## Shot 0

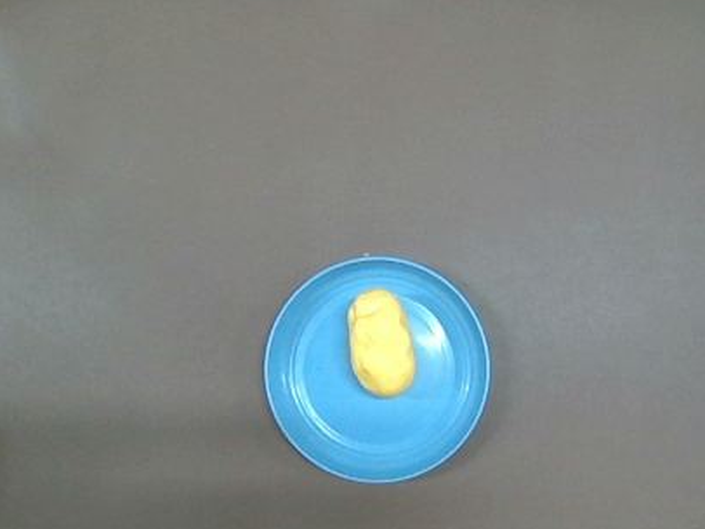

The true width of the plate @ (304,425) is 201 millimeters.
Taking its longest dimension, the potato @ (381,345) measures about 94 millimeters.
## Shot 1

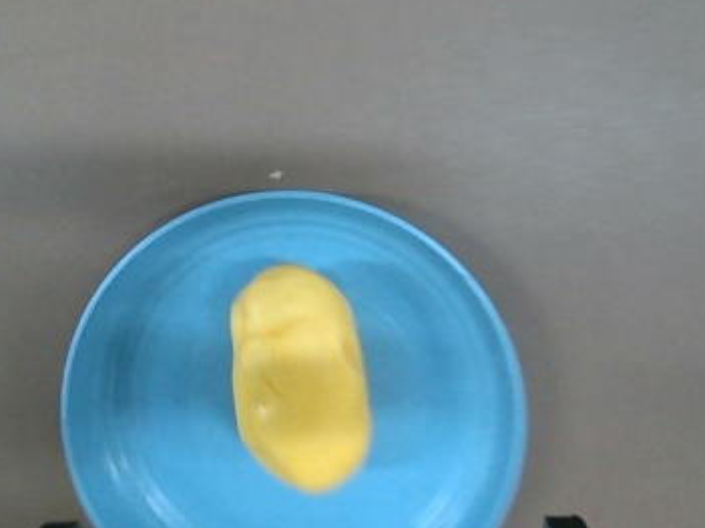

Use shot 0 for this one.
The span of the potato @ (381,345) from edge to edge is 55 millimeters.
